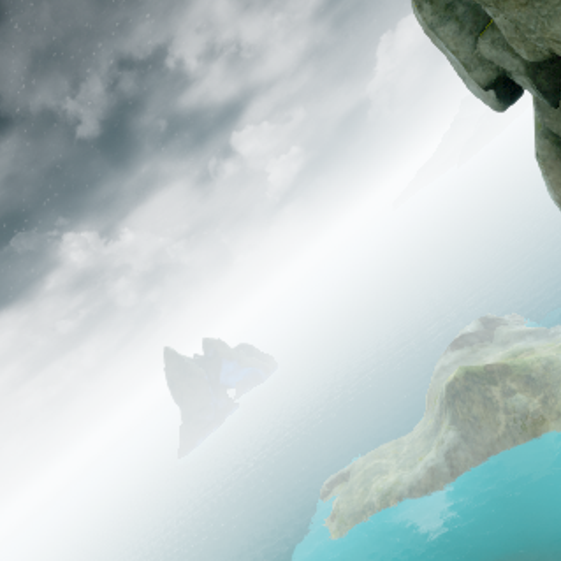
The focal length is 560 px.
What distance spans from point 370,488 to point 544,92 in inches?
2205

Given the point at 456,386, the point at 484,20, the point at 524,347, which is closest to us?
the point at 484,20

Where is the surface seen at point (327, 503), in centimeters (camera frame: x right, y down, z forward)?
(606, 2879, 6840)

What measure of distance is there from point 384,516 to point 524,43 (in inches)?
2166

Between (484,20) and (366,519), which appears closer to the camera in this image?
(484,20)

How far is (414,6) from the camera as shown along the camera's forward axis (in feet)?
46.2

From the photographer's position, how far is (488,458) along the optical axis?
2048 inches

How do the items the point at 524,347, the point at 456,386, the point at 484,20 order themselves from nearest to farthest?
the point at 484,20 → the point at 456,386 → the point at 524,347

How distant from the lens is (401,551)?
51659 millimetres

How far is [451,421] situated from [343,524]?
16.4 m

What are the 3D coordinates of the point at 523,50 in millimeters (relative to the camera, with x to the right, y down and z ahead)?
(4013, -3689, 10192)

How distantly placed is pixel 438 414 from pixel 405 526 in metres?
13.0

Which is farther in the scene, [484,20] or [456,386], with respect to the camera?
[456,386]

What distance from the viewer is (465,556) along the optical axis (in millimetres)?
47053

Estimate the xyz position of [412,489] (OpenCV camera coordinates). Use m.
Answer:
(13.40, 21.59, 55.17)

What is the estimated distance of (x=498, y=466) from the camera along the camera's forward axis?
167 ft

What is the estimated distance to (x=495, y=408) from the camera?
173ft

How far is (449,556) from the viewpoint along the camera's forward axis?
48.0m

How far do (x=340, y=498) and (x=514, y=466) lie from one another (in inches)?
840

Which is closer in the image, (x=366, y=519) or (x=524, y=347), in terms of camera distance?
(x=366, y=519)

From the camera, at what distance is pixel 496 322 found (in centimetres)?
7263

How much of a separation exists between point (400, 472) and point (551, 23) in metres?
57.9

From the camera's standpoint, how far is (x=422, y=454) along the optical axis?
197 ft
